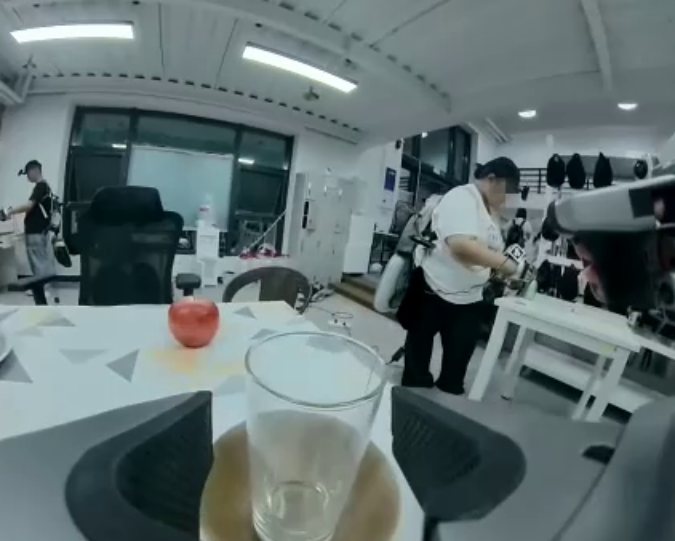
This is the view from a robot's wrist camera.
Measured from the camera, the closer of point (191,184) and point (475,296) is point (475,296).
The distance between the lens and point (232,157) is 11.6 feet.
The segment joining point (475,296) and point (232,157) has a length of 12.9 feet.
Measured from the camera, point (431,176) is 21.0 feet away.
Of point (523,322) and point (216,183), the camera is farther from point (216,183).
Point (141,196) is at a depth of 2.8 feet.
